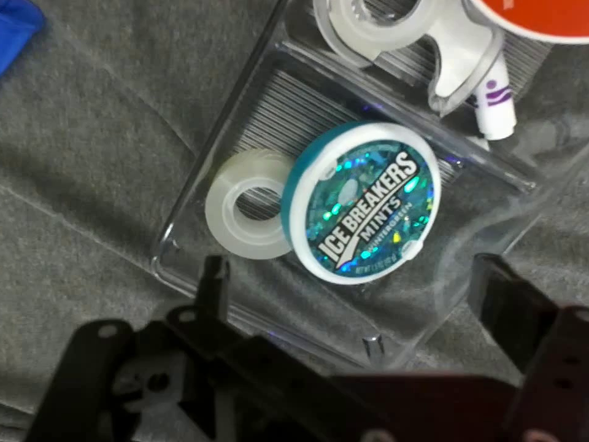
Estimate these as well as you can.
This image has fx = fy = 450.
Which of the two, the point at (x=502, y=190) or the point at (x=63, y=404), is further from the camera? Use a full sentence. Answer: Of the pair the point at (x=502, y=190) and the point at (x=63, y=404), the one farther out is the point at (x=502, y=190).
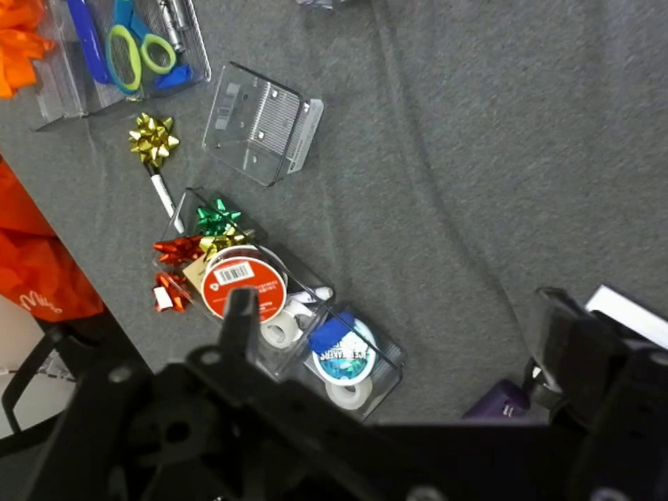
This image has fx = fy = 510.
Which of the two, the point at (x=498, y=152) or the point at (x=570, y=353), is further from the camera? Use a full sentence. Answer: Of the pair the point at (x=498, y=152) and the point at (x=570, y=353), the one farther out is the point at (x=498, y=152).
